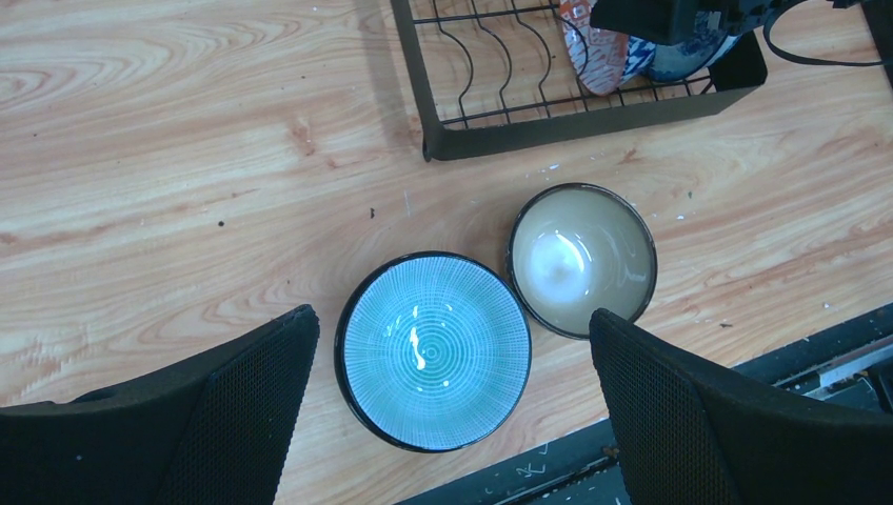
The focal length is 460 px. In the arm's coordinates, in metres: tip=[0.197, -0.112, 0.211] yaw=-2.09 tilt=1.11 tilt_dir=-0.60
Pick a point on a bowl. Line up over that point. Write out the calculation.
Bowl: pixel (432, 336)
Going straight down, the gripper lands at: (415, 336)
Gap right in the picture ~ 0.011 m
Gap up in the picture ~ 0.001 m
Picture right, in the arm's axes = (cos(yaw), sin(yaw)) = (cos(-2.09), sin(-2.09)) = (-0.496, -0.868)
Picture up, in the arm's axes = (-sin(yaw), cos(yaw)) = (0.868, -0.496)
Move = gap right * picture right + gap up * picture up = 0.011 * (-0.496, -0.868) + 0.001 * (0.868, -0.496) = (-0.005, -0.010) m
Goal = tip + move = (0.197, -0.112) + (-0.005, -0.010) = (0.192, -0.122) m
Distance to move = sqrt((-0.005)**2 + (-0.010)**2) = 0.011 m
Lined up before moving (within 0.02 m)? 0.011 < 0.02, so yes
